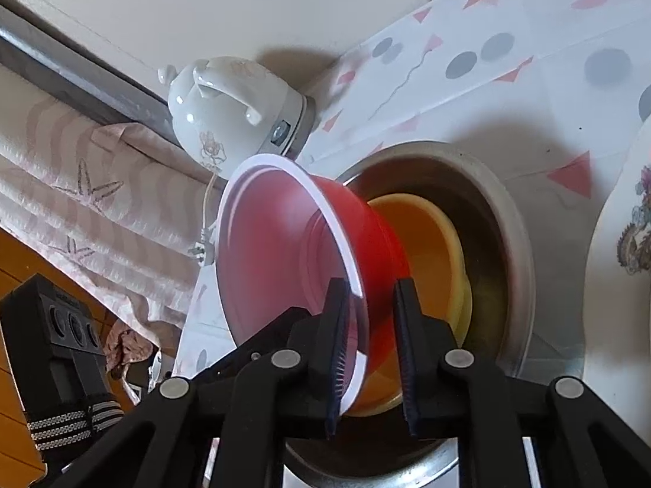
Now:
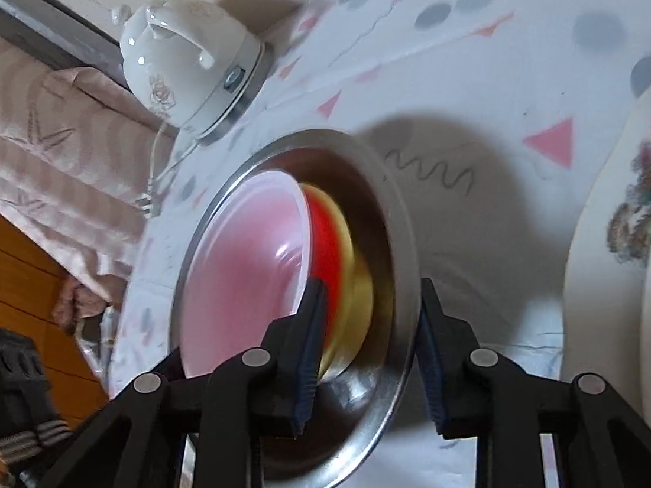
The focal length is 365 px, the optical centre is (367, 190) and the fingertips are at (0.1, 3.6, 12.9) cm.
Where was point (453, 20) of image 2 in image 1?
[480, 68]
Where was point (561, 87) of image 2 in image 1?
[578, 123]
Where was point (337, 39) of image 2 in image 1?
[375, 91]
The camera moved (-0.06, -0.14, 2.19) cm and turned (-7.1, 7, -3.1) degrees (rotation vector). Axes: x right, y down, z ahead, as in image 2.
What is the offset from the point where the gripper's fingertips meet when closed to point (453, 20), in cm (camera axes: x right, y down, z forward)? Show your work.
Match in image 1: (480, 68)
Lens distortion: too large to triangulate
Estimated depth ~ 22.5 cm
Right of the camera ~ 5.9 cm
Down from the camera ~ -11.7 cm
Offset = (right, down, depth) - fingertips = (5.9, -11.7, 22.5) - (0.1, 3.6, 12.9) = (5.8, -15.3, 9.6) cm
Between the fingers? no
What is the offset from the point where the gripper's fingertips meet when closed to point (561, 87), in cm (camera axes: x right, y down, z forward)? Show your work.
Match in image 1: (578, 123)
Lens distortion: too large to triangulate
Estimated depth ~ 15.5 cm
Right of the camera ~ 9.4 cm
Down from the camera ~ -5.0 cm
Offset = (right, down, depth) - fingertips = (9.4, -5.0, 15.5) - (0.1, 3.6, 12.9) = (9.3, -8.6, 2.6) cm
Between the fingers? no
